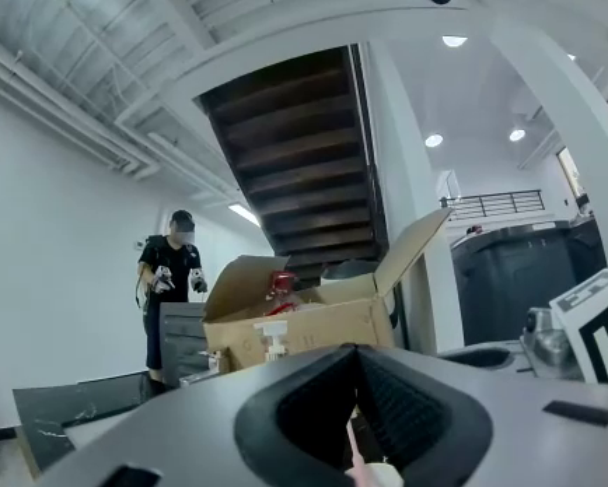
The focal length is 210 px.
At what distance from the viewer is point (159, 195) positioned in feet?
8.55

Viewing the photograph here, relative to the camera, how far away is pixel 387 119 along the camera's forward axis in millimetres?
982

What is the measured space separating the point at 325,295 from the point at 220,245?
3.12 metres

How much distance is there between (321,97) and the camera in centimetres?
155.3

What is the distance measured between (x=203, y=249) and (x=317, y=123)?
2.60 m

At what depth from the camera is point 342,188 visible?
2072 millimetres

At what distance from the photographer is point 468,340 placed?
0.72 meters

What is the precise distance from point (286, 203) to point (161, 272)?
1.35 meters

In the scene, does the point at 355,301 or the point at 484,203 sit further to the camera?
the point at 484,203

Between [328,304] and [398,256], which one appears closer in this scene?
[398,256]

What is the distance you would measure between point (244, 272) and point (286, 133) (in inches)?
60.07

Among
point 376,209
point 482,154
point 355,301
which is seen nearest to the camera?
point 355,301

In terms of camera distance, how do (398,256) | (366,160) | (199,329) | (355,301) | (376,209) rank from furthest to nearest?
(376,209), (366,160), (199,329), (398,256), (355,301)

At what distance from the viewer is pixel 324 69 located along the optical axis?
1351 mm

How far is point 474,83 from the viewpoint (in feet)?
9.84

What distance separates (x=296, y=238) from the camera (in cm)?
266.4

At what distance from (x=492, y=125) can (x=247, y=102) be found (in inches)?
255.91

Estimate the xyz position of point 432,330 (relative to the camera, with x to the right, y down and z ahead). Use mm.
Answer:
(429, 309, 608)

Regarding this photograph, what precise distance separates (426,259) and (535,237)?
510mm

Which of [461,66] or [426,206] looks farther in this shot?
[461,66]

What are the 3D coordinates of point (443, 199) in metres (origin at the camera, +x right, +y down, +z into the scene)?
(4.596, -1.510, 5.980)

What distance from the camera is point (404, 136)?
76.9cm

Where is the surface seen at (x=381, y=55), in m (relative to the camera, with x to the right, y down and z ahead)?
(0.405, -1.129, 0.943)
